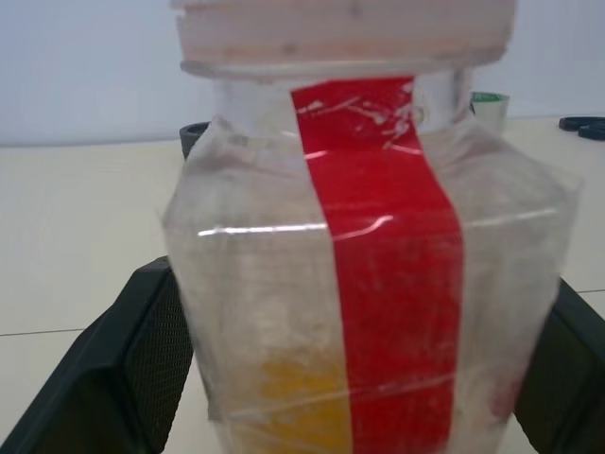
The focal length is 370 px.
The range from the camera to pixel (566, 415) is 0.064 metres.
The range from the camera to pixel (165, 283) is 0.071 metres.
The direct distance between pixel (581, 362) and pixel (165, 283) works out to 0.075 metres.
Straight-line distance, pixel (557, 312) to pixel (563, 419): 0.018 metres.
The estimated depth of pixel (581, 362) from the camera is 0.062 metres.
